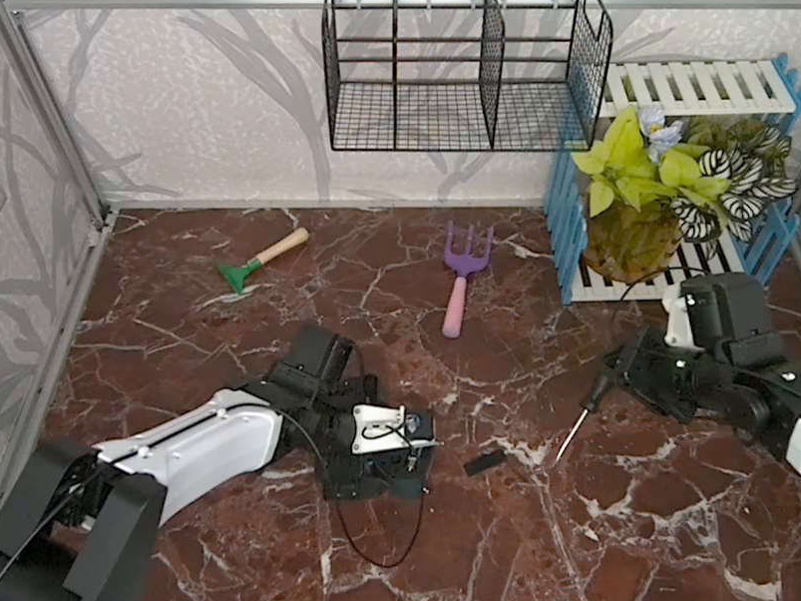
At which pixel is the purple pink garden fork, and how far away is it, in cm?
(465, 263), 115.5 cm
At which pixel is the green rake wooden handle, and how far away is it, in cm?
(234, 276), 113.3 cm
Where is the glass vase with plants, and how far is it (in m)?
(658, 187), 0.922 m
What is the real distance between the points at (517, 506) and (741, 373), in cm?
38.2
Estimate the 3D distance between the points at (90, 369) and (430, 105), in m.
0.621
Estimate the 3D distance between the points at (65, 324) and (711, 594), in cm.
97.0
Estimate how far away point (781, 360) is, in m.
0.634
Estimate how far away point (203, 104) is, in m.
1.117
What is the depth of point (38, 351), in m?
1.106
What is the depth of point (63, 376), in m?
1.029
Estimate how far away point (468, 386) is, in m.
1.016
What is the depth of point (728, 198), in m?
0.883
